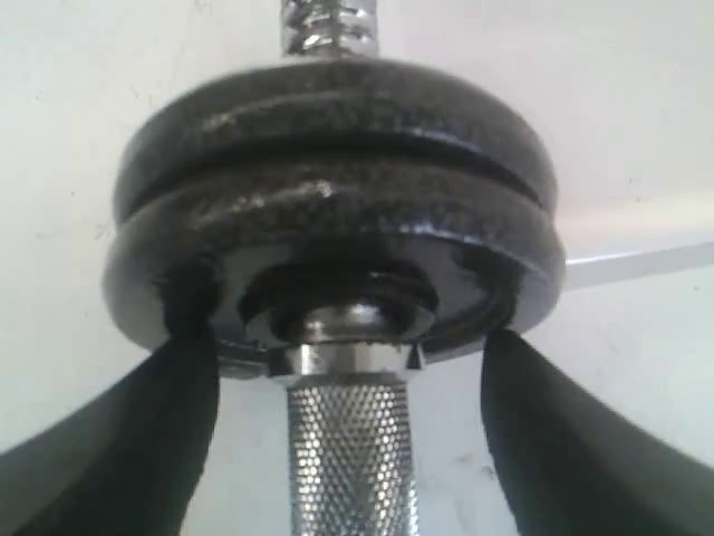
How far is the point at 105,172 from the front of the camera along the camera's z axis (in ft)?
0.55

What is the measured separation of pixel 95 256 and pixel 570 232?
0.481 ft

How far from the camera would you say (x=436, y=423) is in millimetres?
156

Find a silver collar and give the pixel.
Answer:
(346, 359)

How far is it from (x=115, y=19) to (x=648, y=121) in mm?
186

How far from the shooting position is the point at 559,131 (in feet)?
0.63

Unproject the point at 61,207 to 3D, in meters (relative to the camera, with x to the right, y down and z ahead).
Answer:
(-0.086, -0.011, 0.163)

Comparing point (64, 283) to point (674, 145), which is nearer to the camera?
point (64, 283)

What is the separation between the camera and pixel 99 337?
154mm

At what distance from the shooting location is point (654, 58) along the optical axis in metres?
0.20

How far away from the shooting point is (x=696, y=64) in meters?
0.20

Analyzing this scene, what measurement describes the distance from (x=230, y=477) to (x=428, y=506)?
0.177ft

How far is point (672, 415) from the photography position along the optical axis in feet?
0.53

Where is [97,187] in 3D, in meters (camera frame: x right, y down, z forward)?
(-0.077, -0.017, 0.166)

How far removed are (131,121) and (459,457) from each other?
14.1 centimetres

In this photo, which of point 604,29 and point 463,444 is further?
point 604,29

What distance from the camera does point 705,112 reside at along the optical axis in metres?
0.20
